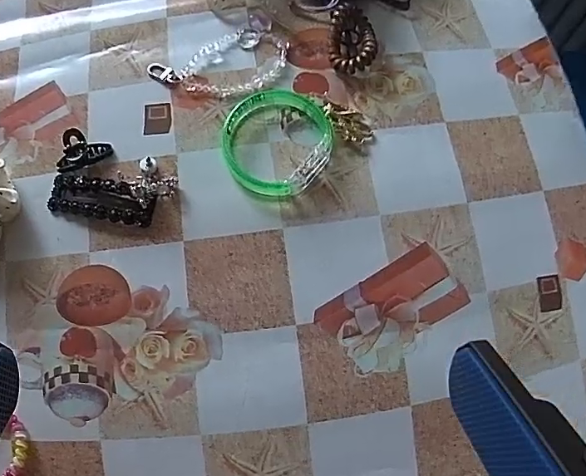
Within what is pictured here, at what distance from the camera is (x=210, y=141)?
35.7cm

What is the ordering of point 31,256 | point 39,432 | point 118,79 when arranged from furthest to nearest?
1. point 118,79
2. point 31,256
3. point 39,432

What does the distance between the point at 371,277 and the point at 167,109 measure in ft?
0.626

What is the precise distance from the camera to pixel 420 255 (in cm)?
34.2

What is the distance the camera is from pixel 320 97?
370mm

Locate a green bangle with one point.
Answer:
[279,146]

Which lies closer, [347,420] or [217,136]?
[347,420]

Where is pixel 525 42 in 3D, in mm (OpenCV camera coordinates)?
(210, -166, 395)

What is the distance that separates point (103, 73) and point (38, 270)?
0.163 metres

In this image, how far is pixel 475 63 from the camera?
385 mm

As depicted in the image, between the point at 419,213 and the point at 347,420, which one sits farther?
the point at 419,213

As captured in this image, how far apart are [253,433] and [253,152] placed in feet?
0.625

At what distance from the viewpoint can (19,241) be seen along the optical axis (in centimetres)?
33.1

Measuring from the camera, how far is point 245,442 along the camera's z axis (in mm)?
305

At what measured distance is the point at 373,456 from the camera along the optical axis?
305 millimetres

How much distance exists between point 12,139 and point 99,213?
0.349 feet

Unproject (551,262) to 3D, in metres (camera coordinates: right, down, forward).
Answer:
(0.191, 0.021, 0.344)

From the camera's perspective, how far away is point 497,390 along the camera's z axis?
9.5 cm

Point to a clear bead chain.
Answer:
(229, 67)
